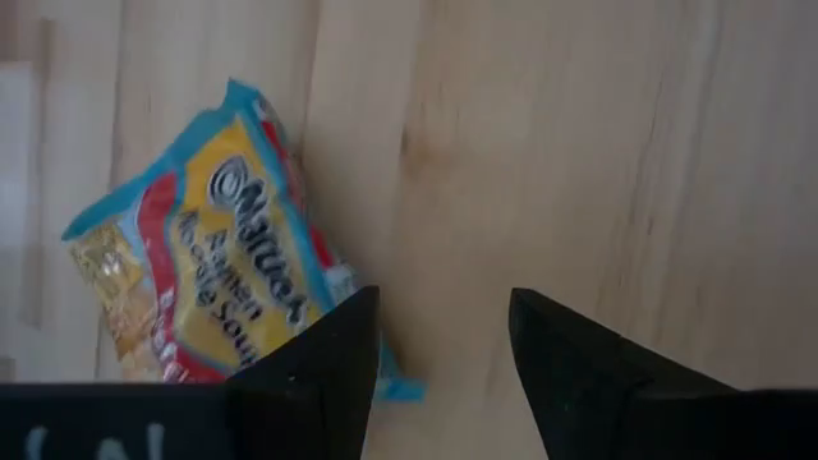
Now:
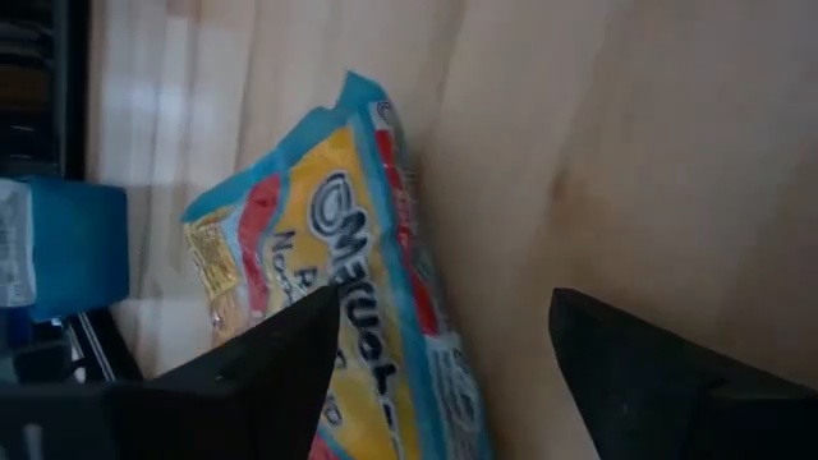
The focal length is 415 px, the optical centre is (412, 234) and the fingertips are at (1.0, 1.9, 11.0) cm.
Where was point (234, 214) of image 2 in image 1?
[130, 214]
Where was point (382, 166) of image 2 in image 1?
[271, 145]
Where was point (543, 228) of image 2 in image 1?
[403, 180]
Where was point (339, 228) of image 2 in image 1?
[239, 197]
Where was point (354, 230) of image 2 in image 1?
[254, 196]
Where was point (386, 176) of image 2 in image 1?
[275, 152]
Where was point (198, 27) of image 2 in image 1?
[45, 81]
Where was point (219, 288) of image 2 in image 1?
[118, 291]
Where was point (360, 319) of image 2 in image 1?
[268, 267]
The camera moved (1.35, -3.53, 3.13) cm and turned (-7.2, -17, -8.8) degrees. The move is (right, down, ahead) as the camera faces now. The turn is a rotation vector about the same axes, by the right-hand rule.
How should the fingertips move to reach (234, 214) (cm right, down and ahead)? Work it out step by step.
Match in image 1: (130, 214)
Lens distortion: small
Without the rotation = (130, 214) rotated by (7.2, 17, 8.8) degrees = (289, 138)
Disparity in y = 138 − 214 = -76 px
Pixels from centre = 138 − 234 = -96 px
Depth = (focal length × move down − pixels from centre × move ahead) / disparity = (415 × (-3.53) − (-96) × 3.13) / (-76) = (-1464.95 − (-300.48)) / (-76) = -1164.47 / (-76) = 15.3 cm
Right of the camera = (x − centre x) × depth / focal length = (234 − 412) × 15.3 / 415 = -6.6 cm
Down from the camera = (y − centre y) × depth / focal length = (214 − 234) × 15.3 / 415 = -0.7 cm
Offset = (right, down, depth) − fingertips = (-6.6, -0.7, 15.3) − (1.0, 1.9, 11.0) = (-7.6, -2.6, 4.3) cm
Between the fingers? no
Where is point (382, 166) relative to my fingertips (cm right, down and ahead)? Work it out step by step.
Match in image 1: (271, 145)
Lens distortion: small
Without the rotation = (271, 145) rotated by (7.2, 17, 8.8) degrees = (415, 83)
Disparity in y = 83 − 166 = -83 px
Pixels from centre = 83 − 234 = -151 px
Depth = (focal length × move down − pixels from centre × move ahead) / disparity = (415 × (-3.53) − (-151) × 3.13) / (-83) = (-1464.95 − (-472.63)) / (-83) = -992.32 / (-83) = 12.0 cm
Right of the camera = (x − centre x) × depth / focal length = (382 − 412) × 12.0 / 415 = -0.9 cm
Down from the camera = (y − centre y) × depth / focal length = (166 − 234) × 12.0 / 415 = -2.0 cm
Offset = (right, down, depth) − fingertips = (-0.9, -2.0, 12.0) − (1.0, 1.9, 11.0) = (-1.9, -3.9, 1.0) cm
Between the fingers? no
